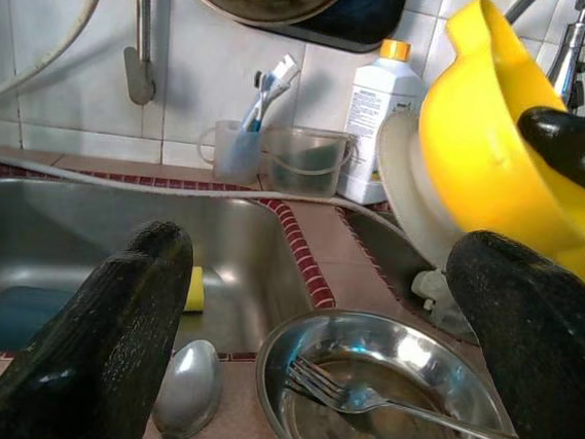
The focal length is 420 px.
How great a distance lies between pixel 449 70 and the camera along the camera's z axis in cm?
19.6

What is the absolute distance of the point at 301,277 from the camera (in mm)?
417

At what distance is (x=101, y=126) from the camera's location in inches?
23.19

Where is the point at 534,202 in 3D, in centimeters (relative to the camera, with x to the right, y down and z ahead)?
(9.4, -0.7, 16.1)

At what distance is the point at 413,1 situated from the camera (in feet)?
1.972

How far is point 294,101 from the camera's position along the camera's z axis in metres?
0.626

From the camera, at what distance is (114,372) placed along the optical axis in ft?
0.204

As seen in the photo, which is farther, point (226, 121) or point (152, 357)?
point (226, 121)

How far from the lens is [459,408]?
0.859 ft

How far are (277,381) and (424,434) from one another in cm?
9.4

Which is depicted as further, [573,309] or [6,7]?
[6,7]

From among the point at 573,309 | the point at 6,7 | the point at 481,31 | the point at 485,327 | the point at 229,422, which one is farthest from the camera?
the point at 6,7

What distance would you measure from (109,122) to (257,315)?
1.130 feet

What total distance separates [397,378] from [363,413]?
0.132 feet

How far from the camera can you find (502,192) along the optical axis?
0.543 feet

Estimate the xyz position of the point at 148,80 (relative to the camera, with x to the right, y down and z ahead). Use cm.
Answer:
(-18.5, -17.8, 52.5)

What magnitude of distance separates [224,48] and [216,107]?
83mm
